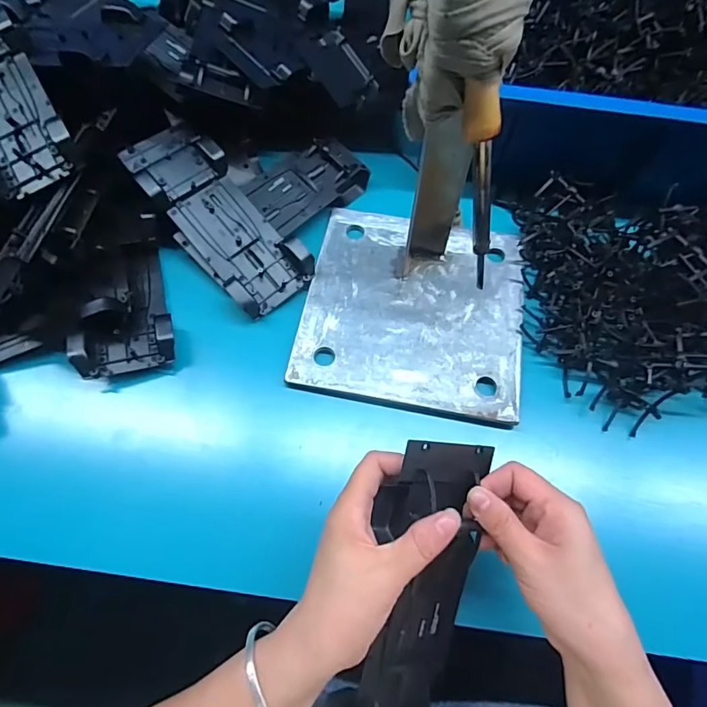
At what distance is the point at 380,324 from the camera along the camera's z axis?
1.348ft

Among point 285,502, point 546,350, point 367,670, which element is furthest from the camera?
point 546,350

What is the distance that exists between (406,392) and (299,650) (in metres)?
0.203

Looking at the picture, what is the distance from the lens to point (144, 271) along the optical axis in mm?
428

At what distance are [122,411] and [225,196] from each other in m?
0.212

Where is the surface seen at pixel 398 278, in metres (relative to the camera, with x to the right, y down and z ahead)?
(0.042, -0.070, 0.433)

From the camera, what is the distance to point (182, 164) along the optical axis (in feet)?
1.407

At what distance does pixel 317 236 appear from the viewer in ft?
1.510

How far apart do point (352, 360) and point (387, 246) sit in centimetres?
12.6

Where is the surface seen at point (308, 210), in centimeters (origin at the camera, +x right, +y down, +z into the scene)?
(-4.4, -13.9, 44.9)

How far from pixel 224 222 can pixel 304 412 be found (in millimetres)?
191

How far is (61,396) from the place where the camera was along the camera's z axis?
38.6 cm

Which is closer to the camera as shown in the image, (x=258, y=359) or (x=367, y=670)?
(x=367, y=670)

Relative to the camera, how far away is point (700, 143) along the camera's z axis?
0.406 meters

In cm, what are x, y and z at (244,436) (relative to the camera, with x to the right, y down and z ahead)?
(-8.7, 6.7, 37.4)

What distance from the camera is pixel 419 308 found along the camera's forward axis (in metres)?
0.419

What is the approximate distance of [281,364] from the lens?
0.400 m

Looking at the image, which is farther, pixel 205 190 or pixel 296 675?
pixel 205 190

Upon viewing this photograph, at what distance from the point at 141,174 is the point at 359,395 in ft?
0.888

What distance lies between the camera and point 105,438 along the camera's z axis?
1.228ft

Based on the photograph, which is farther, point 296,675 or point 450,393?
point 450,393

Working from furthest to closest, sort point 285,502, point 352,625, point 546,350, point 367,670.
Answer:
1. point 546,350
2. point 285,502
3. point 367,670
4. point 352,625

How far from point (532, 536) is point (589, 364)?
0.181m
